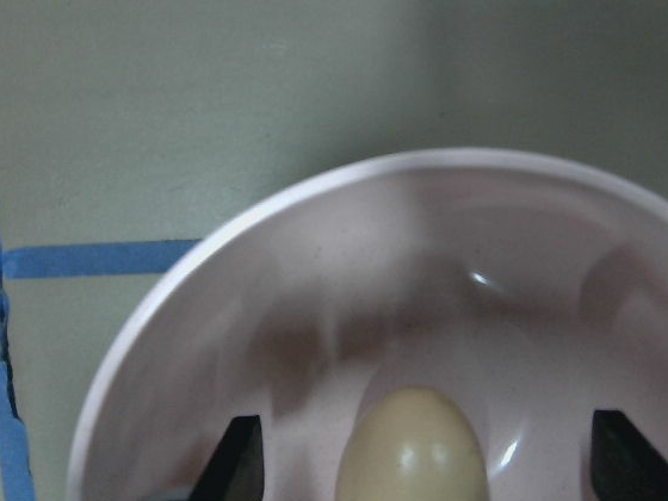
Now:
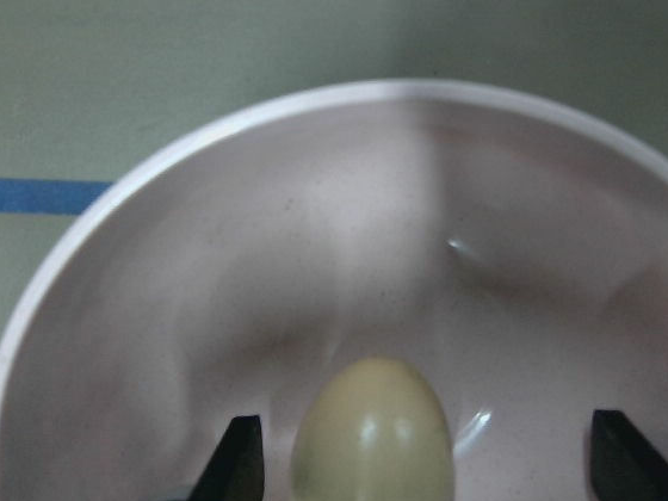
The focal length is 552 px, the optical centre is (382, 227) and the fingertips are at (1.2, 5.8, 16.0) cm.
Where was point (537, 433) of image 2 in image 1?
[565, 446]
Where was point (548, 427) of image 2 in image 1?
[575, 440]
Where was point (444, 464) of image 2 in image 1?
[479, 483]
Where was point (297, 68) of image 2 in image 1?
[313, 122]
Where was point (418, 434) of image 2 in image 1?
[453, 457]
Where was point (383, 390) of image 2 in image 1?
[418, 419]
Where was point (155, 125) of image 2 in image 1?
[185, 185]
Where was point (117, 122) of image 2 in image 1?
[148, 185]
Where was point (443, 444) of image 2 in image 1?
[477, 464]
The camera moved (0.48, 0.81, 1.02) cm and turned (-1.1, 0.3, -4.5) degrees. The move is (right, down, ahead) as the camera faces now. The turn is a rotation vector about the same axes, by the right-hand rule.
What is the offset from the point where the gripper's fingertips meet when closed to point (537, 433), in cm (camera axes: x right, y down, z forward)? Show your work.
In image 1: (565, 446)
Lens distortion: small
Corrected for the turn = (565, 446) rotated by (1.1, -0.3, 4.5) degrees = (543, 447)
Shift in y = 447 - 433 = 14 px
Pixels from centre = 447 - 227 = 220 px
Depth = (focal length * move down - pixels from centre * move ahead) / shift = (552 * 0.81 - 220 * 1.02) / 14 = (447.12 - 224.4) / 14 = 222.72 / 14 = 15.9 cm
Right of the camera = (x - centre x) * depth / focal length = (537 - 382) * 15.9 / 552 = 4.5 cm
Down from the camera = (y - centre y) * depth / focal length = (433 - 227) * 15.9 / 552 = 5.9 cm
Offset = (right, down, depth) - fingertips = (4.5, 5.9, 15.9) - (1.2, 5.8, 16.0) = (3.3, 0.1, -0.1) cm
Would the fingertips close on that exact spot? maybe
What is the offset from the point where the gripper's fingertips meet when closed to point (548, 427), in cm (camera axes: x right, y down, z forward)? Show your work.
In image 1: (575, 440)
Lens distortion: small
Corrected for the turn = (575, 440) rotated by (1.1, -0.3, 4.5) degrees = (554, 442)
Shift in y = 442 - 427 = 15 px
Pixels from centre = 442 - 227 = 215 px
Depth = (focal length * move down - pixels from centre * move ahead) / shift = (552 * 0.81 - 215 * 1.02) / 15 = (447.12 - 219.3) / 15 = 227.82 / 15 = 15.2 cm
Right of the camera = (x - centre x) * depth / focal length = (548 - 382) * 15.2 / 552 = 4.6 cm
Down from the camera = (y - centre y) * depth / focal length = (427 - 227) * 15.2 / 552 = 5.5 cm
Offset = (right, down, depth) - fingertips = (4.6, 5.5, 15.2) - (1.2, 5.8, 16.0) = (3.4, -0.3, -0.8) cm
Would the fingertips close on that exact spot? maybe
